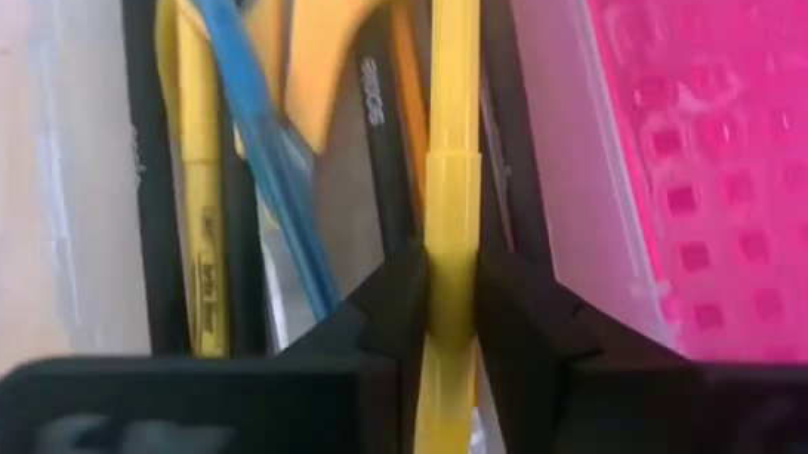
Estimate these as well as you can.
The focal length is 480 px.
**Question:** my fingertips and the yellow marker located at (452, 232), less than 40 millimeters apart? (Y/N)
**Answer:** Y

